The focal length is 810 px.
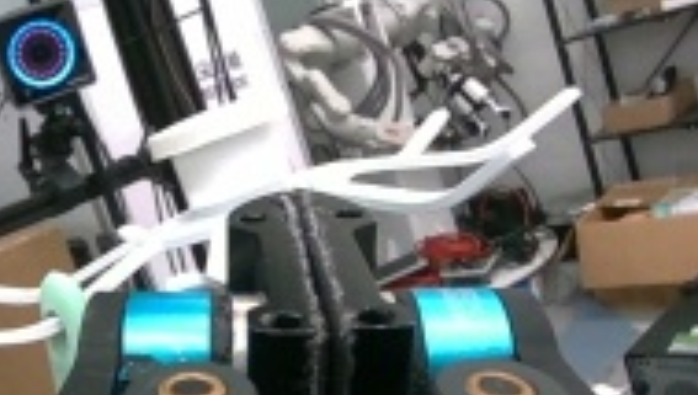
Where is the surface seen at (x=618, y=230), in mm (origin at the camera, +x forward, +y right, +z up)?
(2609, 797, -106)

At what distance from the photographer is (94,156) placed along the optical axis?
127.7 cm

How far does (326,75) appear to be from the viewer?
2995 millimetres

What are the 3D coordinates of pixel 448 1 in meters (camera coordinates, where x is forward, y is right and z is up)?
(3.536, 0.394, 0.821)

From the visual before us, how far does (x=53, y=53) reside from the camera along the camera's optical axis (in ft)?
3.680

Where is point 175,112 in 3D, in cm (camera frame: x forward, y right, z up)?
(134.2, -29.9, 14.4)

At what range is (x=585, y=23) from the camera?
3256 mm

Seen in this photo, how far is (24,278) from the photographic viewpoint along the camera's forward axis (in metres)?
1.887

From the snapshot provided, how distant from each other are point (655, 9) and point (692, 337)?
1.641m

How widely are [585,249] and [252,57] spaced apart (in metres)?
1.212

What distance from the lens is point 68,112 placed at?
119.7 cm

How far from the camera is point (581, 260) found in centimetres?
270.8

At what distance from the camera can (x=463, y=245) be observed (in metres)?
2.971

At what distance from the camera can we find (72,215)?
2121 millimetres
